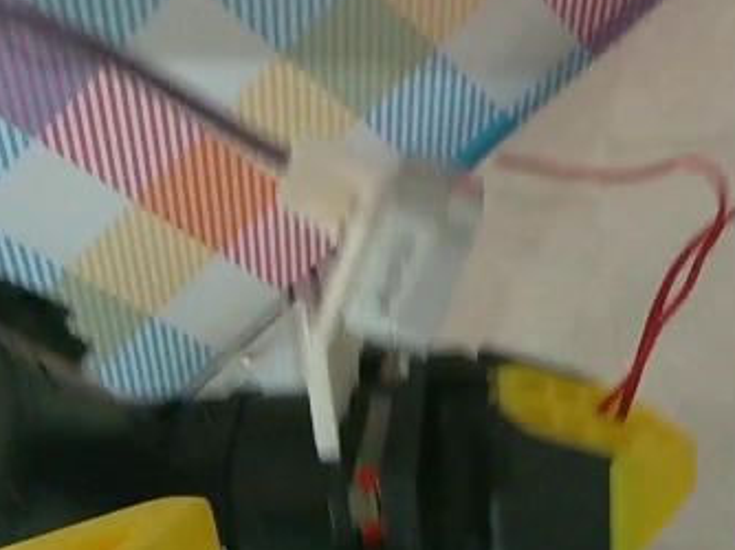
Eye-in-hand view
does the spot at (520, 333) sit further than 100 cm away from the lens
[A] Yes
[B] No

[B]

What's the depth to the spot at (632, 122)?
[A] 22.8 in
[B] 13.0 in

[A]

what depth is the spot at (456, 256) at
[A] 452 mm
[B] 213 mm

[B]

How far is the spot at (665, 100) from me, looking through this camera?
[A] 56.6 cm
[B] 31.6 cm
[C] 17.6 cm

[A]

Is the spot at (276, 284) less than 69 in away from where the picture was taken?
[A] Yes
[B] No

[A]

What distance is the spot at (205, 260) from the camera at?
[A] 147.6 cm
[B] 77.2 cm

[B]

